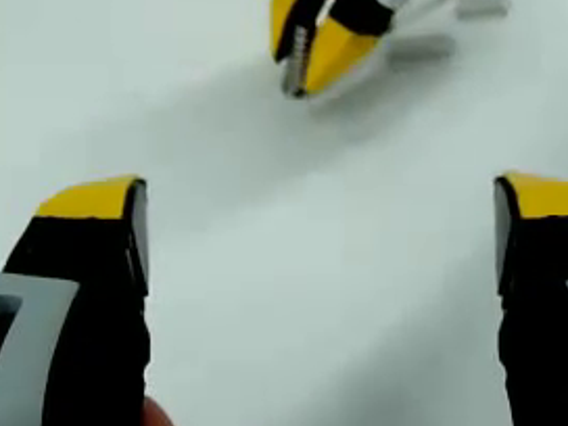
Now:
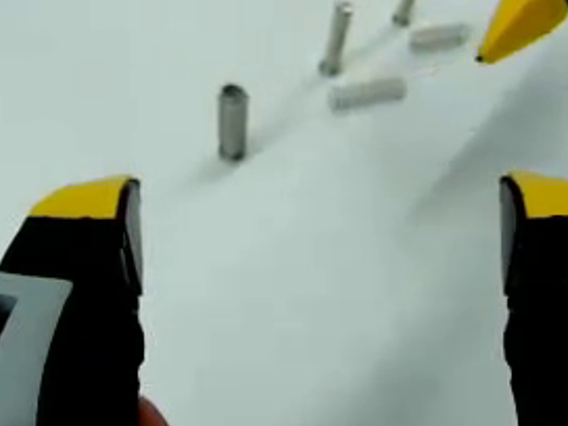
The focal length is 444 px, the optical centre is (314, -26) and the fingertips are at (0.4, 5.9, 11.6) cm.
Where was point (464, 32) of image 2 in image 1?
[506, 2]
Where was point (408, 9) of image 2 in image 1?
out of view
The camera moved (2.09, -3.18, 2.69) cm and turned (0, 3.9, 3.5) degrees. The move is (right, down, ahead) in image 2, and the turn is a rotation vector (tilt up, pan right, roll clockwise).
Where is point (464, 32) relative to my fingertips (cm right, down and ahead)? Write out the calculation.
Match in image 1: (506, 2)
Lens distortion: large, but it mostly cancels out here
Corrected for the turn = (506, 2) rotated by (0, -3.9, -3.5) degrees = (472, -9)
Disparity in y = -9 - 32 = -41 px
Pixels from centre = -9 - (-26) = 17 px
Depth = (focal length * move down - pixels from centre * move ahead) / disparity = (444 * (-3.18) - 17 * 2.69) / (-41) = (-1411.92 - 45.73) / (-41) = -1457.65 / (-41) = 35.6 cm
Right of the camera ≈ 12.6 cm
Down from the camera ≈ 4.8 cm
Offset = (right, down, depth) - fingertips = (12.6, 4.8, 35.6) - (0.4, 5.9, 11.6) = (12.2, -1.1, 24.0) cm
Between the fingers? no
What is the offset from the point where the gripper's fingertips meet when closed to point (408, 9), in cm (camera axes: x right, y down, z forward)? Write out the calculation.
Match in image 1: out of view, so can't triangulate
Depth ≈ 35.4 cm
Right of the camera = (x - centre x) * depth / focal length = (408 - 314) * 35.4 / 444 = 7.5 cm
Down from the camera = (y - centre y) * depth / focal length = (9 - (-26)) * 35.4 / 444 = 2.8 cm
Offset = (right, down, depth) - fingertips = (7.5, 2.8, 35.4) - (0.4, 5.9, 11.6) = (7.1, -3.1, 23.8) cm
Between the fingers? no
